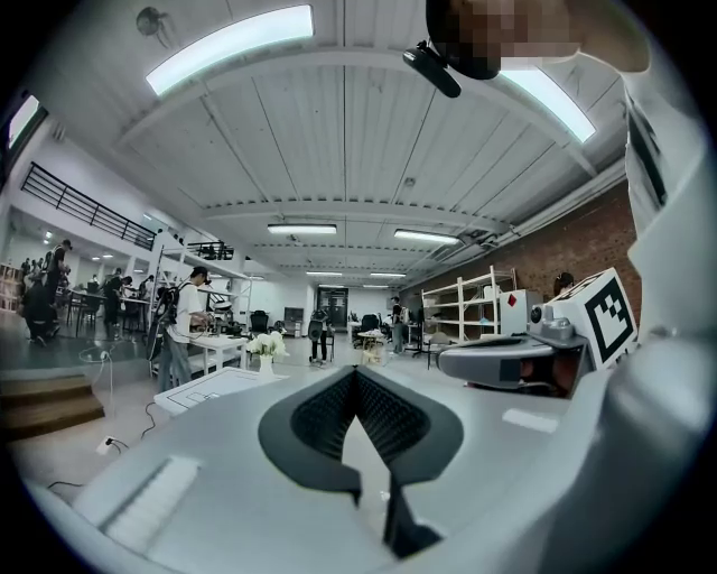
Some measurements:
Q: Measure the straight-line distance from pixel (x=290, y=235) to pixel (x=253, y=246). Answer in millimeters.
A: approximately 1953 mm
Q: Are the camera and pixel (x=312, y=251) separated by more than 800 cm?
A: no
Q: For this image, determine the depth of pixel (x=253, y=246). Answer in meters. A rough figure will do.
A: approximately 4.18 m
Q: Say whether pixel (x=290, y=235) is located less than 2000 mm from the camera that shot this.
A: no
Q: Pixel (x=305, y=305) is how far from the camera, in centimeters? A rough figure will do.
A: approximately 510 cm
